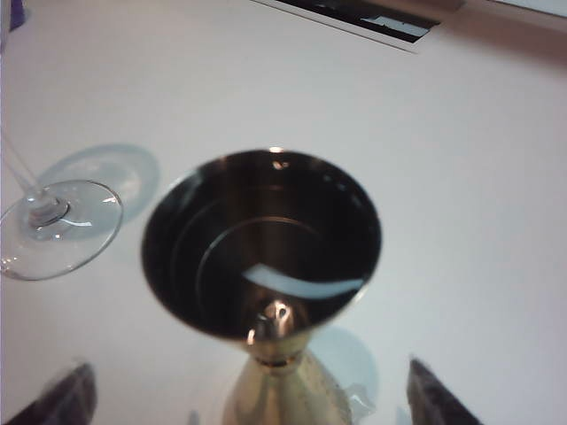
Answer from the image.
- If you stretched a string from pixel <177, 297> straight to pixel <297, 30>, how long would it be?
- Estimated: 38.7 centimeters.
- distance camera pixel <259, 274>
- 10.0 centimeters from the camera.
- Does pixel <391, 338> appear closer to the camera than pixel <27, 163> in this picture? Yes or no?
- Yes
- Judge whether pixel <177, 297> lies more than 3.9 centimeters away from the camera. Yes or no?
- Yes
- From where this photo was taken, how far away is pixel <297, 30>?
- The camera is 40.5 centimeters from pixel <297, 30>.
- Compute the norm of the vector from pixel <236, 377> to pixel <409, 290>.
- The distance is about 9.4 centimeters.
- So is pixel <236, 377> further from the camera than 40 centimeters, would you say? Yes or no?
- No
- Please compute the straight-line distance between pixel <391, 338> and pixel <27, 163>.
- Roughly 26.3 centimeters.
